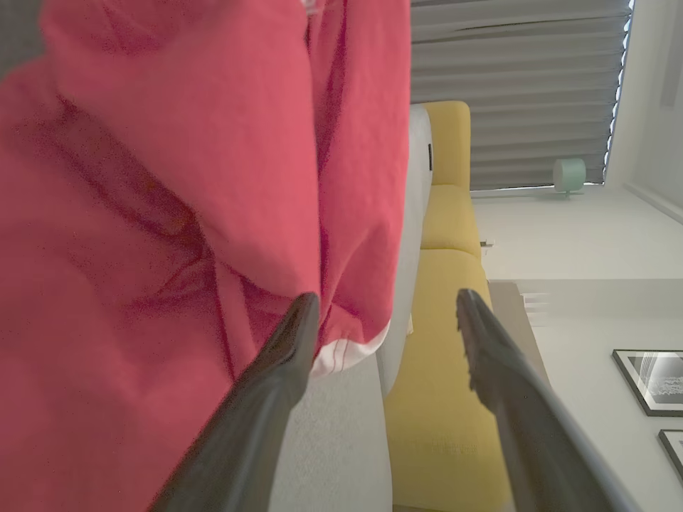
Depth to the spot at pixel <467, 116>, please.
~2729 millimetres.
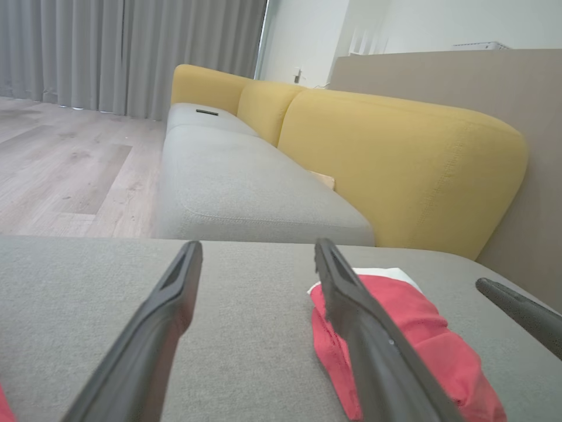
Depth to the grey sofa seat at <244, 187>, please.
~753 millimetres.
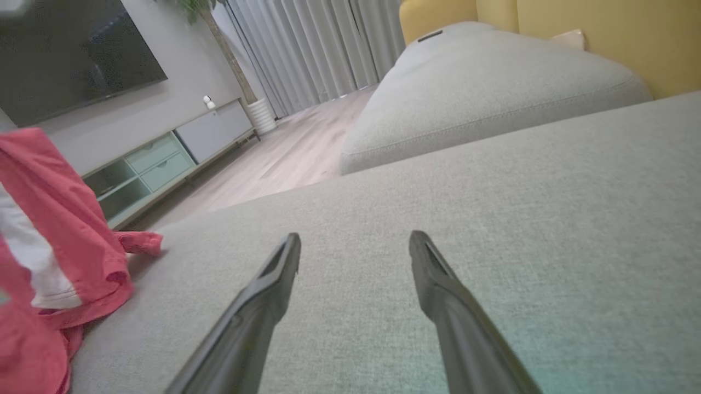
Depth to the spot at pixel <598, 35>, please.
~553 millimetres.
